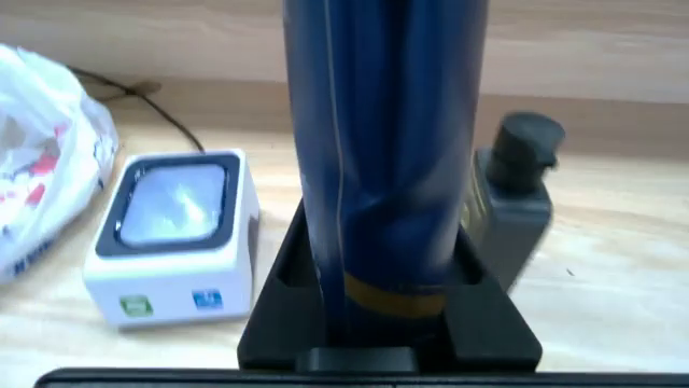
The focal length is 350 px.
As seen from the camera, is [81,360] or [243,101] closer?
[81,360]

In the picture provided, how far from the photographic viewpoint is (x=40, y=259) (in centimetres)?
29.0

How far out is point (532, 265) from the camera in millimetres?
292

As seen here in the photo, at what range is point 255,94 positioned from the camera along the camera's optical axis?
0.49 metres

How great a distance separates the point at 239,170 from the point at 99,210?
0.16 metres

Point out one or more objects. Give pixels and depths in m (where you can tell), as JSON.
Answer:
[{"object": "shopping bag", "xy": [44, 205], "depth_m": 0.288}, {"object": "grey bottle", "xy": [517, 189], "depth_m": 0.189}, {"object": "blue tube", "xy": [383, 140]}, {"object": "scanner", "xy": [172, 233], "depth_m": 0.233}]

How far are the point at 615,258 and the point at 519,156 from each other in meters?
0.20

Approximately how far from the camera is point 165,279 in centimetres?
22.0

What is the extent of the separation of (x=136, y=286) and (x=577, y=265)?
0.34m

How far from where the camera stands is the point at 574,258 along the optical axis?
299 mm

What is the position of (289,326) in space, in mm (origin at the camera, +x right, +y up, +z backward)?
(-10, -26, -70)

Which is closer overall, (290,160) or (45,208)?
(45,208)

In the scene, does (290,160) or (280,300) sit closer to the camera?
(280,300)

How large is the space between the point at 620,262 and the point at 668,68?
311 millimetres

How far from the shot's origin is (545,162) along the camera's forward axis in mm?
171

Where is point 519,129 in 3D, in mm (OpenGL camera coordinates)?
(93, 35, -179)

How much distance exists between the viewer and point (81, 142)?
1.081 ft

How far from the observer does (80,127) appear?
1.099 feet
